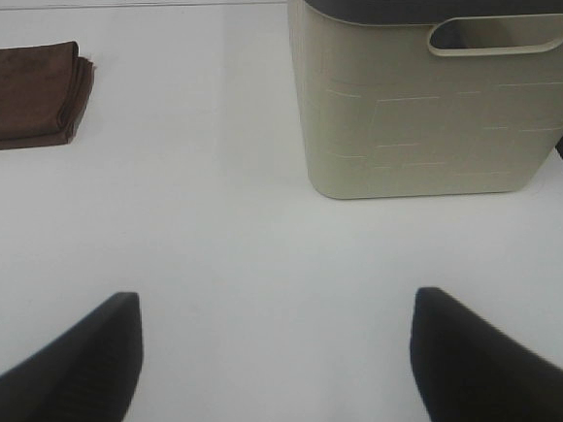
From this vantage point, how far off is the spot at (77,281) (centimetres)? In camera coordinates, the spot at (77,281) has a depth of 41.1 centimetres.
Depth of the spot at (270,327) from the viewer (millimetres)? The camera is separated from the spot at (270,327) by 388 millimetres.
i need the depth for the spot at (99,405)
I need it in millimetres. Measured from the camera, the spot at (99,405) is 94 millimetres away.
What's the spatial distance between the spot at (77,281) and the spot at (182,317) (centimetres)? Straight-line distance, the spot at (77,281) to the spot at (182,317): 9.8 centimetres.
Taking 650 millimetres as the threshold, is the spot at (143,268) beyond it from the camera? no
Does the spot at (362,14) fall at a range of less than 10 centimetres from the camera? no
